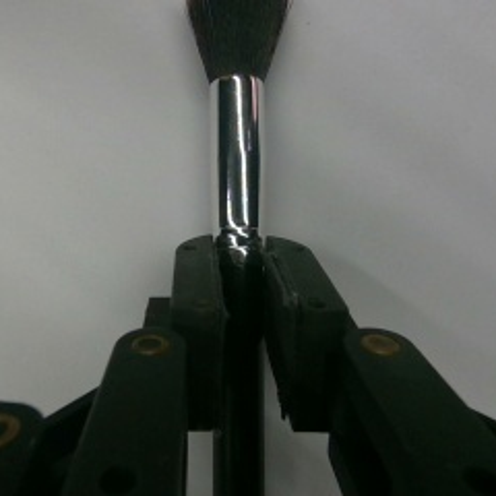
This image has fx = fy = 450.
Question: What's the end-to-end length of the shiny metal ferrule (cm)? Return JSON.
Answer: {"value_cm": 3.3}

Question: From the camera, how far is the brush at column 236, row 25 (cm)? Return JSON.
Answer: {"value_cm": 8.8}

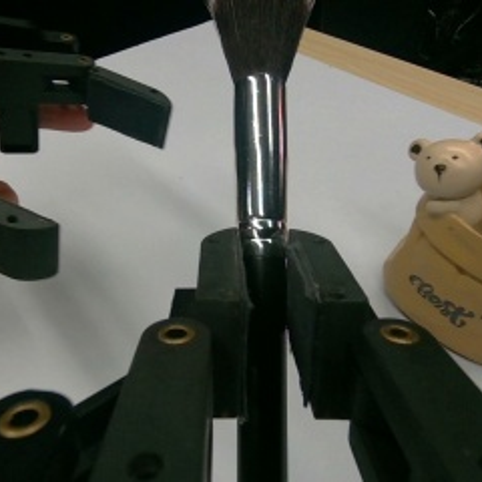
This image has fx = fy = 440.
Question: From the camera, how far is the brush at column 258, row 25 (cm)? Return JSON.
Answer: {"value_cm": 9.0}

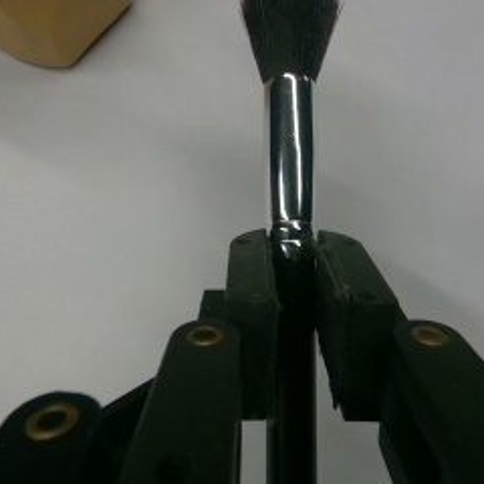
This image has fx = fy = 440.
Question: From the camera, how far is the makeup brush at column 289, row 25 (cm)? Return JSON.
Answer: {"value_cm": 8.7}

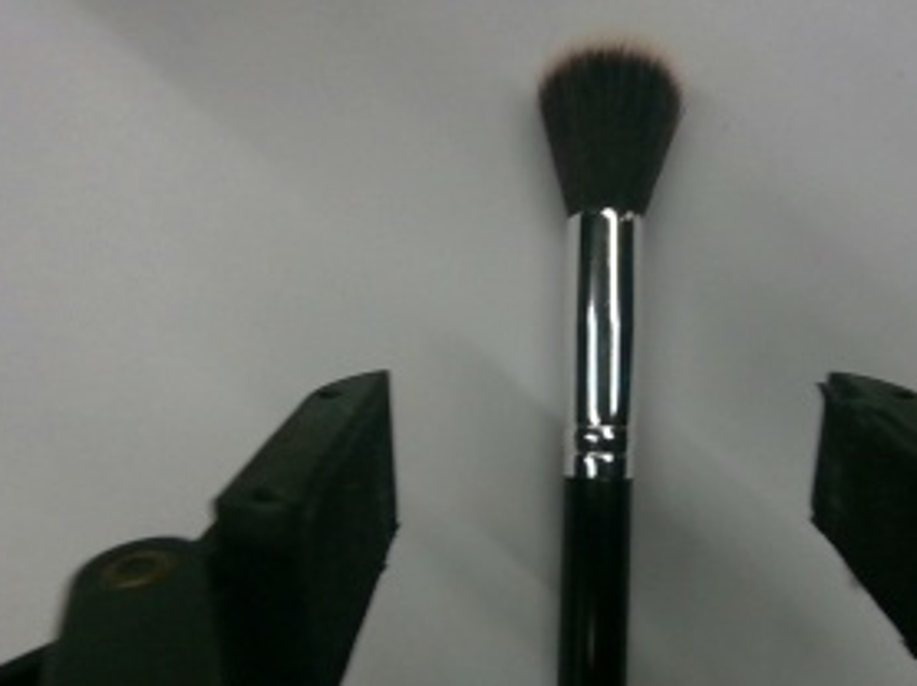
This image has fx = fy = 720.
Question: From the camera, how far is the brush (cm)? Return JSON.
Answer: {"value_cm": 12.1}

